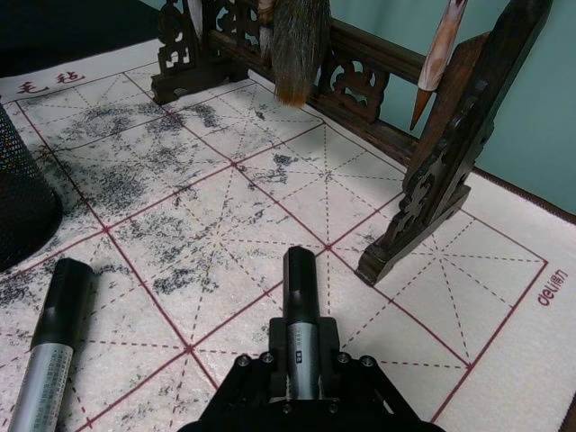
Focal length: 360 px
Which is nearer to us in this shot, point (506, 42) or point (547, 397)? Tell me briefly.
Going with point (506, 42).
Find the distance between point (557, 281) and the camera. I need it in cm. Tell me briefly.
About 21.9 centimeters from the camera.
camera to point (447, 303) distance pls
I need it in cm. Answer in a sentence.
I'd say 20.5 centimeters.
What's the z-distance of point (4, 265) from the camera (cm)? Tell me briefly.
About 20.4 centimeters.
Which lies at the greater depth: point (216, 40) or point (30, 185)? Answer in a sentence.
Point (216, 40) is further away.
